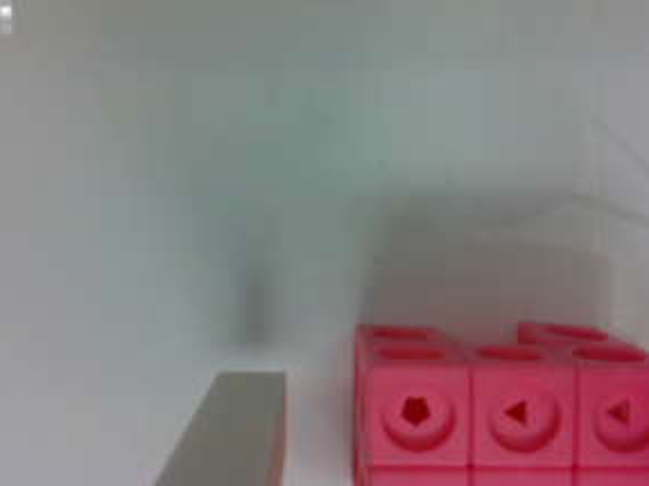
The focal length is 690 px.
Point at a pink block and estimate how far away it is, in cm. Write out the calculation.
Position in the image: (523, 385)
Endpoints: (516, 346), (516, 464)
Span in pixels = 464 - 346 = 118 px
Physical span: about 2.4 cm
Distance from the camera = focal length * physical span / span in pixels = 690 * 2.4 / 118 = 14.0 cm
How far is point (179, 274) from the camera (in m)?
0.166
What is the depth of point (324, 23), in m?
0.164
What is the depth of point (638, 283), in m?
0.168
